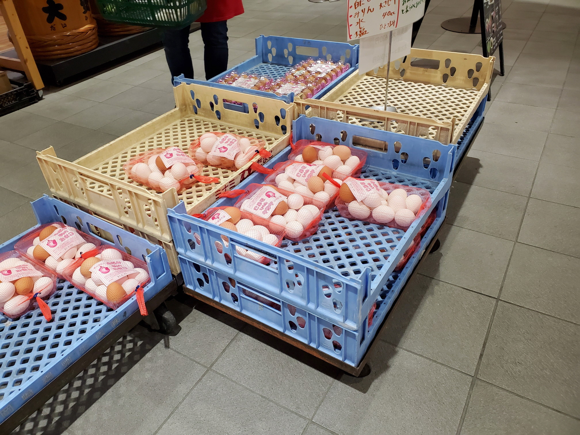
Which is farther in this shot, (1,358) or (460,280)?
(460,280)

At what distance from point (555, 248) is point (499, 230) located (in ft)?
0.85

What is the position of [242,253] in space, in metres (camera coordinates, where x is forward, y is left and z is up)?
(1.56, 0.16, -0.12)

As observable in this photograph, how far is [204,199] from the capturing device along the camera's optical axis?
1.69m

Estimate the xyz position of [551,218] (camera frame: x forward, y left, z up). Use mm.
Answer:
(2320, -1362, -5)

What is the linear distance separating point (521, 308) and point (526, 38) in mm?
4441

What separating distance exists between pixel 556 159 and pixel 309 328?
7.40 feet

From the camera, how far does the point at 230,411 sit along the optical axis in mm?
1500

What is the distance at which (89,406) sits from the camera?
1534 millimetres

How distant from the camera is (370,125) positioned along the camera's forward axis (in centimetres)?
221

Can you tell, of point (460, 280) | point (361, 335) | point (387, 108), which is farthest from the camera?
point (387, 108)

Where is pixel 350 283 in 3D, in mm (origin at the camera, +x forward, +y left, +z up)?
(1214, -166, -180)

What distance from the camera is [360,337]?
133 cm

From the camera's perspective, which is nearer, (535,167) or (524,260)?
(524,260)

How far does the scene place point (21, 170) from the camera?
303 centimetres

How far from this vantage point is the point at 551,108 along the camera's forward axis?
3.48m

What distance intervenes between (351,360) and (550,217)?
5.09ft

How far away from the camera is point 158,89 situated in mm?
4203

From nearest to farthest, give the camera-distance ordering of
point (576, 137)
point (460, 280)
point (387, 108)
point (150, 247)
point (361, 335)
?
1. point (361, 335)
2. point (150, 247)
3. point (460, 280)
4. point (387, 108)
5. point (576, 137)

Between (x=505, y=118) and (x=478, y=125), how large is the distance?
113 centimetres

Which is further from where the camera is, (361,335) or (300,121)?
(300,121)

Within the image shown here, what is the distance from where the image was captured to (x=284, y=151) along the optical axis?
2.06m

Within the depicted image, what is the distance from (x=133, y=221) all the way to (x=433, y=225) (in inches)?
47.9
